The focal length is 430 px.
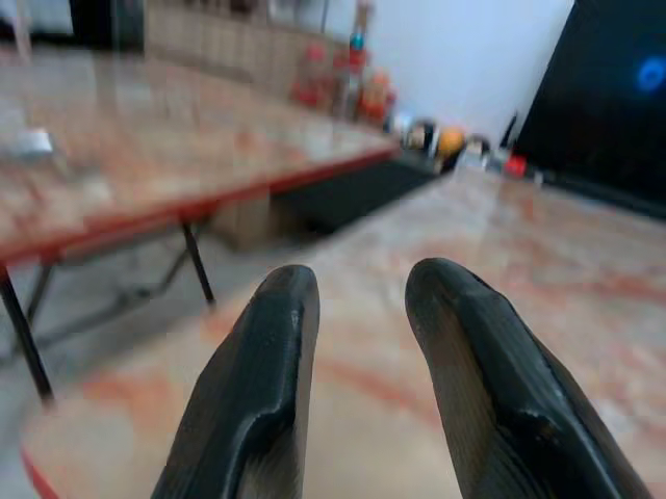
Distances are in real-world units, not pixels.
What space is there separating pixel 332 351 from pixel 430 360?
16.9 centimetres

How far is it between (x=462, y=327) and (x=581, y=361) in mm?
286

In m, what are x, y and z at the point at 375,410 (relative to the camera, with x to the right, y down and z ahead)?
(0.020, 0.083, 0.220)

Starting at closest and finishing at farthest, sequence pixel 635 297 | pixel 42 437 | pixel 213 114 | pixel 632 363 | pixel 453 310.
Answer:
pixel 453 310 → pixel 42 437 → pixel 632 363 → pixel 635 297 → pixel 213 114

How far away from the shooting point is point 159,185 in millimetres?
425

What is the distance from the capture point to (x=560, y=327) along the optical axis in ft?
1.11

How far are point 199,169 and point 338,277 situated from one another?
0.24 m

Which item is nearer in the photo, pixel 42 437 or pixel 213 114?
pixel 42 437

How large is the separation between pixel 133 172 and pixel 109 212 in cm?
9.4

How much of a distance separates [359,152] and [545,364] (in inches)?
28.43

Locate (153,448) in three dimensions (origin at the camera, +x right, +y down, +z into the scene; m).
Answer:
(-0.078, 0.085, 0.181)

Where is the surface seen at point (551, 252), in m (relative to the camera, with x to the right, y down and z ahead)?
(0.248, 0.003, 0.491)

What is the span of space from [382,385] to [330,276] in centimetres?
11.5

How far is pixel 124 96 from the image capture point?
0.74 metres

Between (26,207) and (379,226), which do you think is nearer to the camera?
(26,207)

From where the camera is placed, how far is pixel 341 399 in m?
0.22

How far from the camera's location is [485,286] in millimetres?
85

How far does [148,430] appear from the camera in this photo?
188 mm

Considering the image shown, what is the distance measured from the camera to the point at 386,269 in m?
0.36

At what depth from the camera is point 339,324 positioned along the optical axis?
27.8 centimetres

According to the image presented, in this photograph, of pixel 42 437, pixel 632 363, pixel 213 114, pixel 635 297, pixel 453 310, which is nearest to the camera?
pixel 453 310

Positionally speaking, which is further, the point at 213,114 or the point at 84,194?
the point at 213,114

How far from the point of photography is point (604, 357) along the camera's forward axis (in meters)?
0.31
